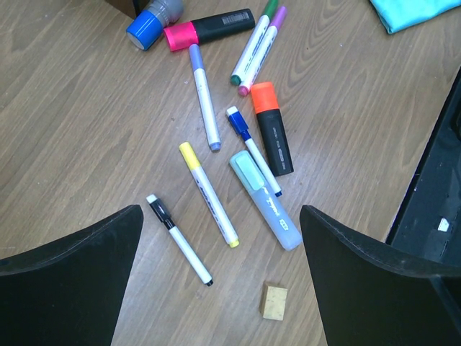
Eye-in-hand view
To line up with the orange cap at (x=263, y=93), the gripper must shift right.
The gap between the jaw tips and the pink-capped marker at (x=277, y=21) is about 0.283 meters.
The small tan eraser cube at (x=274, y=295) lies to the gripper's right.
Measured along the approach axis, the fingertips are short of the orange cap at (x=263, y=93) by 0.190 meters.
Straight-line range from the fingertips to the pink cap at (x=181, y=35): 0.242 meters.
The along-axis distance from the fingertips to the small tan eraser cube at (x=274, y=295) works out to 0.011 meters.
